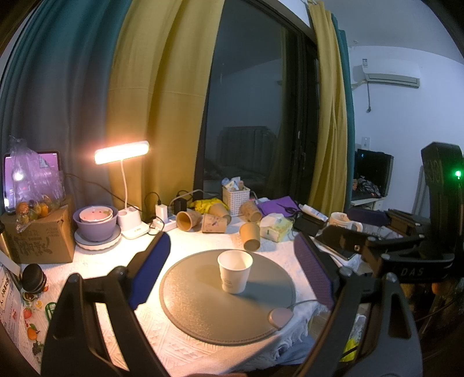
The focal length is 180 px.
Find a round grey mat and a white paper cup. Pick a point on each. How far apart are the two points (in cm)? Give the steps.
Round grey mat: pixel (203, 302), depth ~ 31.4 cm
White paper cup: pixel (234, 270), depth ~ 31.6 cm
Difference in the image plane ~ 10.2 cm
Depth difference = 31.6 - 31.4 = 0.2 cm
Total distance = sqrt(difference in the image plane**2 + depth difference**2) = sqrt(10.2**2 + 0.2**2) = 10.2 cm
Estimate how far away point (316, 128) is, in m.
1.19
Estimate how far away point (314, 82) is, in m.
1.15
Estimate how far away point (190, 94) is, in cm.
57.6
